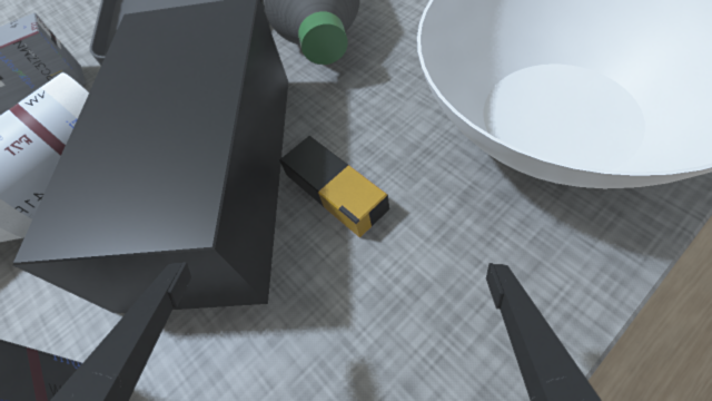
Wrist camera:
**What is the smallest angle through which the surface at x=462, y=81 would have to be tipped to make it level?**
50°.

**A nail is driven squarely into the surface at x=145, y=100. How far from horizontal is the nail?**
90°.

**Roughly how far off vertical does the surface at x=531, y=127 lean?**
90°.

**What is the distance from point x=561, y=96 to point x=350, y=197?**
0.147 m.

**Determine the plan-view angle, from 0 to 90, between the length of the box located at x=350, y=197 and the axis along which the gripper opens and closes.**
45°.

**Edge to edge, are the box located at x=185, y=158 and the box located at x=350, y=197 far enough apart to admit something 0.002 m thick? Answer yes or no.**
Yes.

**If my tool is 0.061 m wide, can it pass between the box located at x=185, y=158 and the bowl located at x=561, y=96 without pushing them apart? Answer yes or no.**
Yes.

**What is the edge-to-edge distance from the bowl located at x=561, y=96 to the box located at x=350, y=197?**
0.049 m.

